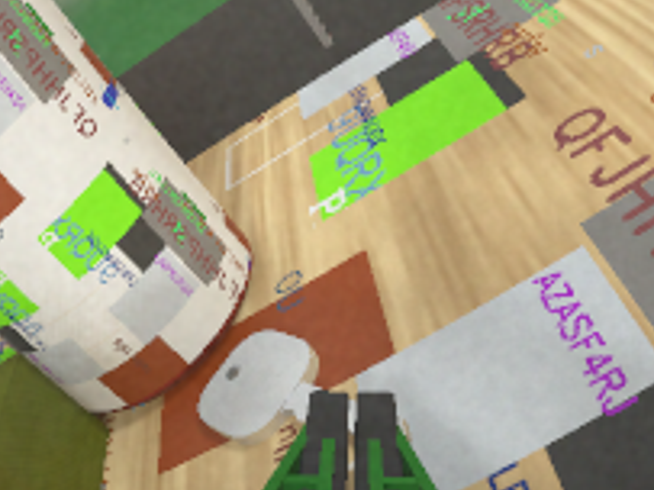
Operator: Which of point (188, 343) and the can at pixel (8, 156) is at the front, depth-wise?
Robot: The can at pixel (8, 156).
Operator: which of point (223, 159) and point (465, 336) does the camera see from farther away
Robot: Point (223, 159).
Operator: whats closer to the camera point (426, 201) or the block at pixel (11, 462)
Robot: The block at pixel (11, 462).
